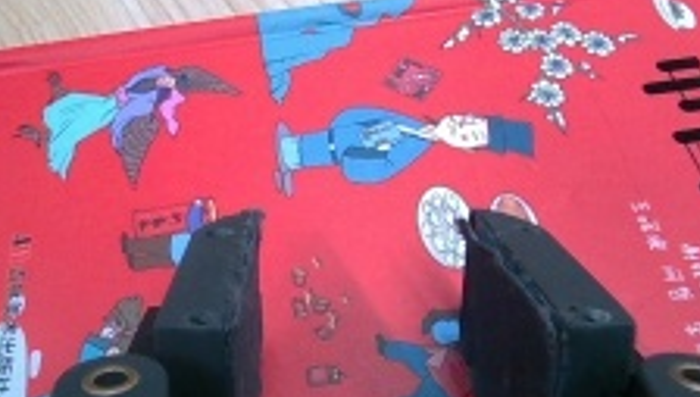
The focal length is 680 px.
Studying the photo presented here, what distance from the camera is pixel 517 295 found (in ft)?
0.250

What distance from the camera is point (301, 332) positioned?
11.3 centimetres

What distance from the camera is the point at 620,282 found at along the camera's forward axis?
117 mm

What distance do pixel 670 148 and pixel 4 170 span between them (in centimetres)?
13.1

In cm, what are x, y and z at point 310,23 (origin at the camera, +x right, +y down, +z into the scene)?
(-0.9, -4.0, 15.7)

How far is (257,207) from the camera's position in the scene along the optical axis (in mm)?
128

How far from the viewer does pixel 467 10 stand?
6.23 inches

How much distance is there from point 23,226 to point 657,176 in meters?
0.120

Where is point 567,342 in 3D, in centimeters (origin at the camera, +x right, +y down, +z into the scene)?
(2.1, 1.4, 6.8)

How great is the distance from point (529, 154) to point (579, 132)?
11 millimetres

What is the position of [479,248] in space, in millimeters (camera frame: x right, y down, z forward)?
(16, 6, 87)

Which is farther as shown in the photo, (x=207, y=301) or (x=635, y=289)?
(x=635, y=289)

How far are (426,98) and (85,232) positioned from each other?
7.3cm

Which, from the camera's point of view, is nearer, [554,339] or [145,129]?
[554,339]

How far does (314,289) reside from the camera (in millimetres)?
117

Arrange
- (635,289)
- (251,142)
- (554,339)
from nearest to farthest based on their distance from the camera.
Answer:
1. (554,339)
2. (635,289)
3. (251,142)

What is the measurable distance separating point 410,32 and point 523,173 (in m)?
0.044

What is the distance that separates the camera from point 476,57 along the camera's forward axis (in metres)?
0.149

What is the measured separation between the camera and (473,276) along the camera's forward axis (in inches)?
3.52

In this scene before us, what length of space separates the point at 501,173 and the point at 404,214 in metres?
0.021

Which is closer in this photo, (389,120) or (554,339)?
(554,339)

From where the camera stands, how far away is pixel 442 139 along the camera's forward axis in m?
0.136

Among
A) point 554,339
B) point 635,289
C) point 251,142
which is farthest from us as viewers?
point 251,142
